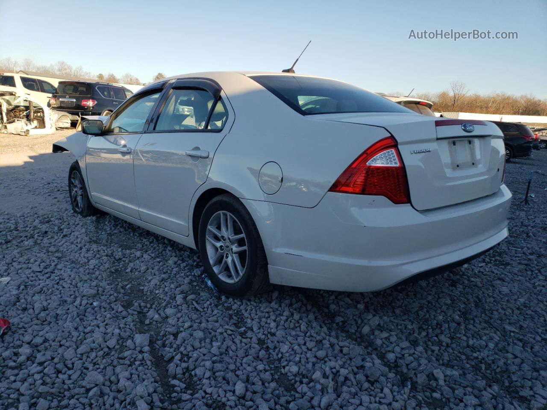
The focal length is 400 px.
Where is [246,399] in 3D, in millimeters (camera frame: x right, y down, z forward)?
(-133, 954, 1977)

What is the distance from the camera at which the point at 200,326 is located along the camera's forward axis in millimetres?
2564

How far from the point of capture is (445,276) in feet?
10.9

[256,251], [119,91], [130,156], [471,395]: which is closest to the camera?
[471,395]

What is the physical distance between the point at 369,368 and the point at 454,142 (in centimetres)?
138

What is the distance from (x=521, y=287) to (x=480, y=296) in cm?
46

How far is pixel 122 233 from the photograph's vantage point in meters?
4.42

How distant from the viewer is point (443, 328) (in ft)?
8.46

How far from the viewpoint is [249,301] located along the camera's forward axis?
2.88m

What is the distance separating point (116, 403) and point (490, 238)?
239cm

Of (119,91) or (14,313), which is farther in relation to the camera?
(119,91)

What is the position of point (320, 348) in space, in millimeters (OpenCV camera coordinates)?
(275, 846, 2369)

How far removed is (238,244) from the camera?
283 cm

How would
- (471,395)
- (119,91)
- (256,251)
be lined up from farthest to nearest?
(119,91), (256,251), (471,395)

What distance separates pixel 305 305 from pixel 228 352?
28.8 inches

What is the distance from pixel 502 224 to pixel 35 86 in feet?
65.4

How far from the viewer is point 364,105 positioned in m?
2.99

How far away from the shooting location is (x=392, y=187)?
215 cm

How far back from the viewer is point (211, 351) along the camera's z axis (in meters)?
2.32

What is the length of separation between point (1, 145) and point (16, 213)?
8.85m

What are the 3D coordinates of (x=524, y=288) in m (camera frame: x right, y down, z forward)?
(1.98, 0.66, 3.18)

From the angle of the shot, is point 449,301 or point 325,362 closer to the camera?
point 325,362

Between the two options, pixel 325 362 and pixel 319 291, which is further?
pixel 319 291
